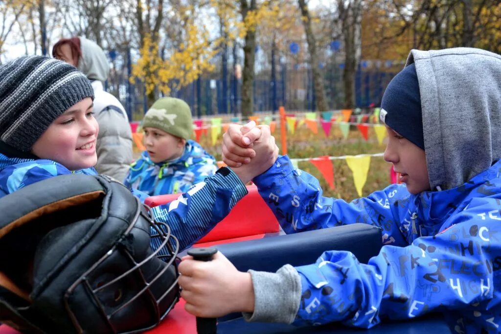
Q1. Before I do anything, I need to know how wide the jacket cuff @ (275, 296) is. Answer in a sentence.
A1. The span of the jacket cuff @ (275, 296) from edge to edge is 93 millimeters.

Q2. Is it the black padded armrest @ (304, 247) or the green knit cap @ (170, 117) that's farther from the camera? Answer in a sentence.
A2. Measured from the camera, the farther of the black padded armrest @ (304, 247) and the green knit cap @ (170, 117) is the green knit cap.

